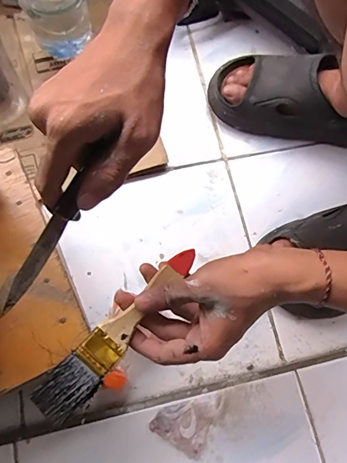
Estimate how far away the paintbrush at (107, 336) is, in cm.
33.6
